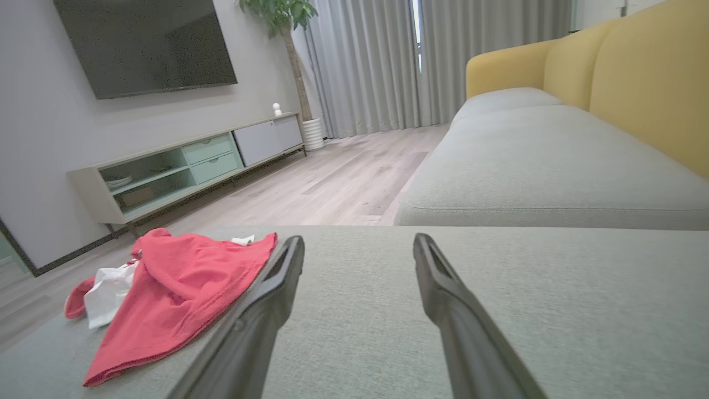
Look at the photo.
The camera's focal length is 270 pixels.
* **camera range gap the spot at 200,19 over the garment @ 183,282 (mm):** 1849
* **camera depth of the spot at 265,157 (mm):** 2570
* **the spot at 559,183 camera distance (mm):** 492
* **deeper of the spot at 630,202 and the spot at 76,19:** spot at 76,19
* **the spot at 630,202 / the garment @ 183,282 distance (mm):** 672
* **camera proximity the spot at 196,288 vs the spot at 547,160:** spot at 196,288
